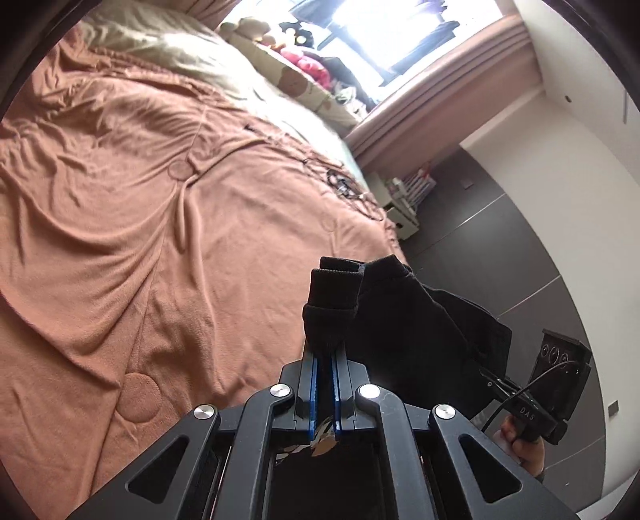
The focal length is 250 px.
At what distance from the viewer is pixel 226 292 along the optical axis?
0.312 metres

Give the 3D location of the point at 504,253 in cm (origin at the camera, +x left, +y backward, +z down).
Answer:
(-122.5, -129.9, -15.3)

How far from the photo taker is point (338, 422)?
6.9 cm

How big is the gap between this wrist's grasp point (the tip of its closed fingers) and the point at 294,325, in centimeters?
23.7

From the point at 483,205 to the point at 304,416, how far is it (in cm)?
193.3

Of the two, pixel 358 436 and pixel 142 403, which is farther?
pixel 142 403

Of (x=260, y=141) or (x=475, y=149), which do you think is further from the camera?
(x=475, y=149)

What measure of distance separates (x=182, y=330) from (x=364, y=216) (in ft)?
2.050

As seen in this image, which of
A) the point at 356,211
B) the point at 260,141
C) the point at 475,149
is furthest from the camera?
the point at 475,149

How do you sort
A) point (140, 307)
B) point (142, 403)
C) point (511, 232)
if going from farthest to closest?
point (511, 232)
point (140, 307)
point (142, 403)

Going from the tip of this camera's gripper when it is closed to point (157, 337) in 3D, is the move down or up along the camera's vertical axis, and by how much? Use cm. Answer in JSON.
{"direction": "down", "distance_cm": 3.1}

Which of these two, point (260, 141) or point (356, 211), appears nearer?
point (260, 141)

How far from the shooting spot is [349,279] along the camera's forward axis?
0.109 meters

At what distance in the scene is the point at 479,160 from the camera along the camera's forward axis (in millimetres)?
1534

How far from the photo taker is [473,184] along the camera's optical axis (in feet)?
5.101

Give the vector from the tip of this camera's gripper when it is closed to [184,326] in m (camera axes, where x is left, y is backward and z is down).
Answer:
(0.155, -0.113, 0.022)

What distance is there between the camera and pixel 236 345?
27.8 centimetres

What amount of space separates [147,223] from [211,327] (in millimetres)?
171

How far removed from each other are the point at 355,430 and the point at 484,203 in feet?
6.365

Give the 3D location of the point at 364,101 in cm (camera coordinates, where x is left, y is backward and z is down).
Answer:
(-33.2, -151.1, -134.3)

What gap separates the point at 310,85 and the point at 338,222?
1200 millimetres

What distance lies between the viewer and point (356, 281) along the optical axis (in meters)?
0.109

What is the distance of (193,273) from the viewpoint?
28.8 cm

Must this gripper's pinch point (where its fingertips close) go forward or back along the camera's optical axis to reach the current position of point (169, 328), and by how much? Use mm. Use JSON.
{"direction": "forward", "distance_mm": 100}

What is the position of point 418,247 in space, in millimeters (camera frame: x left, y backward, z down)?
(-771, -1821, -225)

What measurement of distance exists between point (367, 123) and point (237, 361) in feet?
5.447

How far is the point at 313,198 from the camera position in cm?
59.6
